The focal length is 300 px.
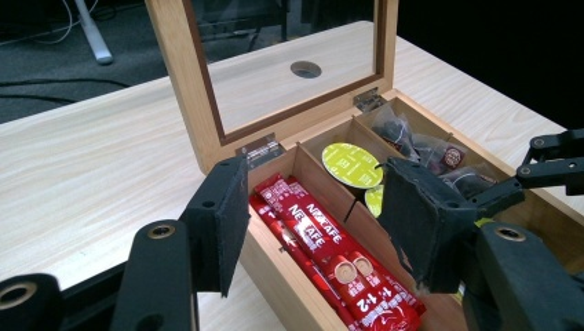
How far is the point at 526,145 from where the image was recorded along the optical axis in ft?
1.342

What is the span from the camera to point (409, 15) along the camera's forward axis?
1019 millimetres

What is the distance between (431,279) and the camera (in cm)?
7.9

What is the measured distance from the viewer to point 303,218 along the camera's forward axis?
0.228 metres

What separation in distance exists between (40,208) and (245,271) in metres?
0.196

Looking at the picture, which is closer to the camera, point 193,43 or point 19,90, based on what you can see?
point 193,43

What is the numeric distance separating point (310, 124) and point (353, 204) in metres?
0.085

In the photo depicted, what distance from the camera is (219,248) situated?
0.245 ft

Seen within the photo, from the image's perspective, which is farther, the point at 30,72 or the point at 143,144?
the point at 30,72

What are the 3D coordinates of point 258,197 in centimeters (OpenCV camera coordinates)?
(-2.8, 2.7, 25.1)

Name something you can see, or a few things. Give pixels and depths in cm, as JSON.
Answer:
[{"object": "red coffee sticks", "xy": [331, 254], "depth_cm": 21.1}, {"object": "green-topped capsule", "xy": [351, 164], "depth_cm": 24.6}]

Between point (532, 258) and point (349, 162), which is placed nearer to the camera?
point (532, 258)

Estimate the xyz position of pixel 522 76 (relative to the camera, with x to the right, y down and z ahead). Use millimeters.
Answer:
(575, -222, 738)

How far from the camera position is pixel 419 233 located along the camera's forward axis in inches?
3.27

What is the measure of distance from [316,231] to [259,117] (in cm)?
10.0

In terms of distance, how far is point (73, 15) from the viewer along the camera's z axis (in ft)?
5.343

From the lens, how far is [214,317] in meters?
0.228

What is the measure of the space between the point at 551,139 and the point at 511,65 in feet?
2.367
